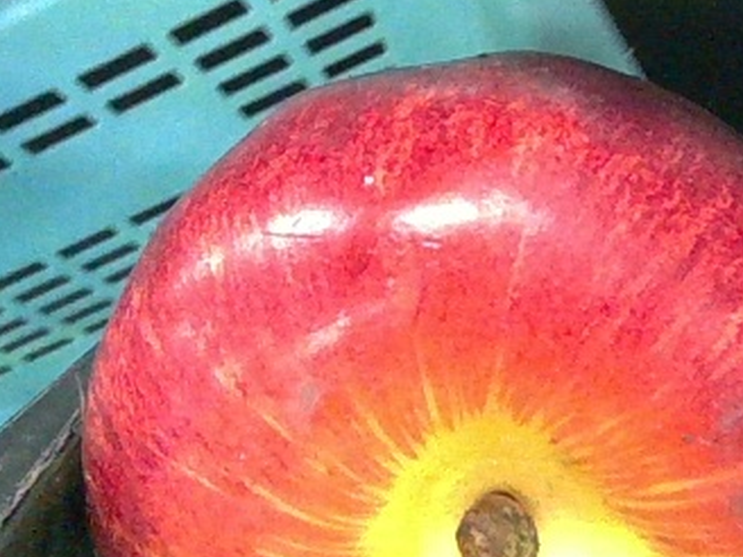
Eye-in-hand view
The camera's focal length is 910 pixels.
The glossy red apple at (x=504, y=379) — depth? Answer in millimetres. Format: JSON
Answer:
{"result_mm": 63}
